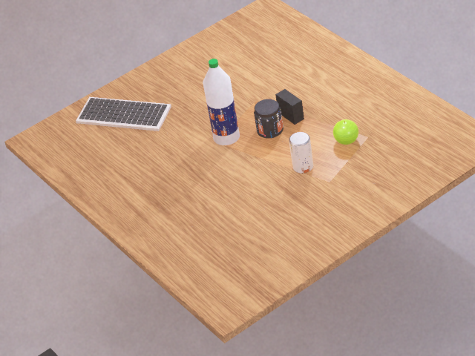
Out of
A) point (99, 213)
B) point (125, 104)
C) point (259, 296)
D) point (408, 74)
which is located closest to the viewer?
point (259, 296)

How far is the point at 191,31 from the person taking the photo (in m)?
6.086

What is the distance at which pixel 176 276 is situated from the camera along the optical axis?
409.8 cm

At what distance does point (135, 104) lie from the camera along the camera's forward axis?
185.63 inches

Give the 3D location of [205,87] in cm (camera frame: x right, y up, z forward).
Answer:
(-10.0, 28.5, 437.5)

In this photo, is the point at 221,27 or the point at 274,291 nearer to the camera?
the point at 274,291

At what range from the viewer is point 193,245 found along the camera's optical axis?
418.5 centimetres

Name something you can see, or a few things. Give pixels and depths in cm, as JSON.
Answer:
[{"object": "keyboard", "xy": [123, 113], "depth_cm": 467.9}, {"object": "can", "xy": [300, 152], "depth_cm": 429.9}]

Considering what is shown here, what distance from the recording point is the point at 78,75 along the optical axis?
595.4 cm

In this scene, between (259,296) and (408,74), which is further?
(408,74)

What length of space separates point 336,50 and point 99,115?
854mm

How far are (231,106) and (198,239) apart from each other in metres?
0.484

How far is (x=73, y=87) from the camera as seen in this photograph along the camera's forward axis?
5.892m

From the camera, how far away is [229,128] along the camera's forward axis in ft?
14.672

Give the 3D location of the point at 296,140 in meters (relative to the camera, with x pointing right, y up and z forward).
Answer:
(0.183, 0.116, 4.297)

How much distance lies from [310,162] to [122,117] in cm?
71.4

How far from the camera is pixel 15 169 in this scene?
18.169ft

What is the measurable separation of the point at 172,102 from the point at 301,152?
24.37 inches
